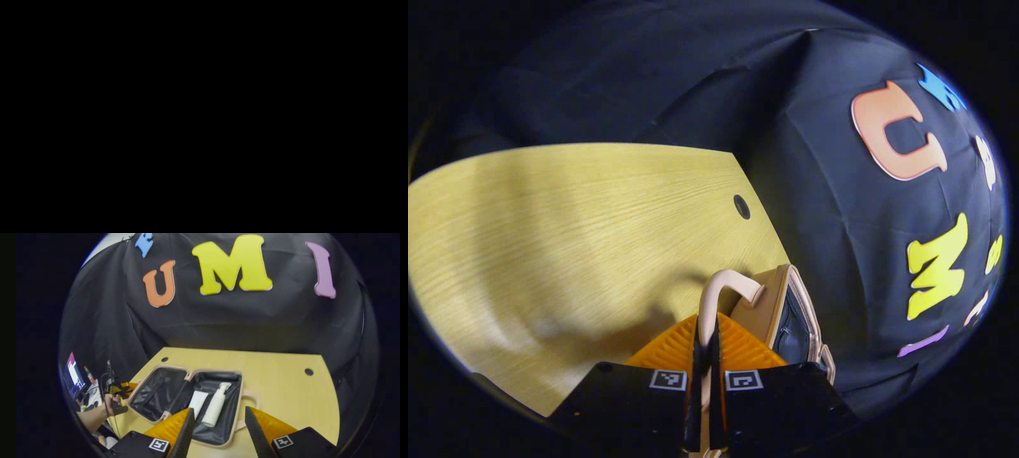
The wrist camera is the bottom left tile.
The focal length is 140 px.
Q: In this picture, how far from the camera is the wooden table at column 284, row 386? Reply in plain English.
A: Relative to the camera, the wooden table at column 284, row 386 sits at a depth of 0.462m.
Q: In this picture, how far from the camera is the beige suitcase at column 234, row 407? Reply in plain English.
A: Relative to the camera, the beige suitcase at column 234, row 407 sits at a depth of 0.411m.
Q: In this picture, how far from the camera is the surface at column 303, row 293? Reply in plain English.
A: Relative to the camera, the surface at column 303, row 293 sits at a depth of 0.459m.
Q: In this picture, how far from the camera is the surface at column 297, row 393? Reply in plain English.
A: Relative to the camera, the surface at column 297, row 393 sits at a depth of 0.406m.
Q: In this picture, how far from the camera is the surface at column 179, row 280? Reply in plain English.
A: Relative to the camera, the surface at column 179, row 280 sits at a depth of 0.672m.
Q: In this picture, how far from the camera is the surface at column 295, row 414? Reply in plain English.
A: Relative to the camera, the surface at column 295, row 414 sits at a depth of 0.337m.
